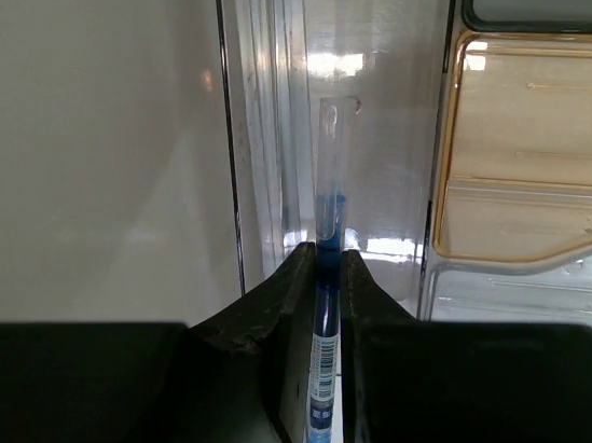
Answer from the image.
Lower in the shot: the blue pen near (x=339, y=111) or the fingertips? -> The fingertips.
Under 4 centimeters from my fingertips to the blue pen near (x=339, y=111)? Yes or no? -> No.
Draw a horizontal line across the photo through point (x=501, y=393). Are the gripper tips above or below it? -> Above.
